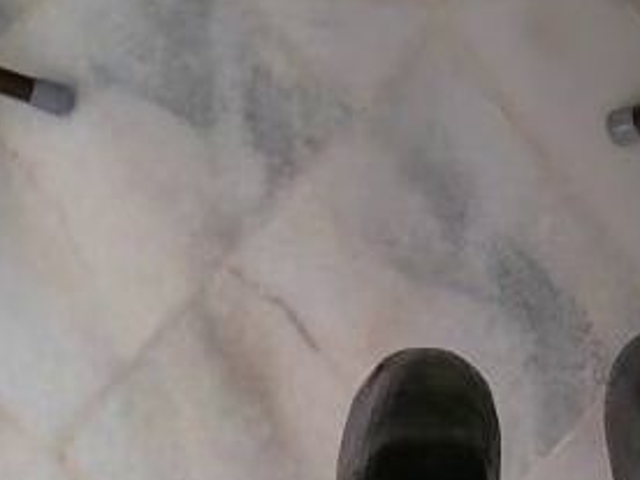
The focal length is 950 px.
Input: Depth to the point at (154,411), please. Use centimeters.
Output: The point at (154,411) sits about 78.0 cm away.
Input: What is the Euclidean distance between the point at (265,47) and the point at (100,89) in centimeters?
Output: Somewhere around 14.1 cm.
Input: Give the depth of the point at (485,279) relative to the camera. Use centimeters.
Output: 71.9 cm, roughly.
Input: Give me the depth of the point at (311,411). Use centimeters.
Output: Looks like 74.1 cm.
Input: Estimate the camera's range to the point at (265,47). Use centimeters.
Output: Its depth is about 80.6 cm.
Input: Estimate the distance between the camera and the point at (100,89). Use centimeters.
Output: 84.6 cm.
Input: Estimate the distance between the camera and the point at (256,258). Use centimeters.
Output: Somewhere near 77.6 cm.
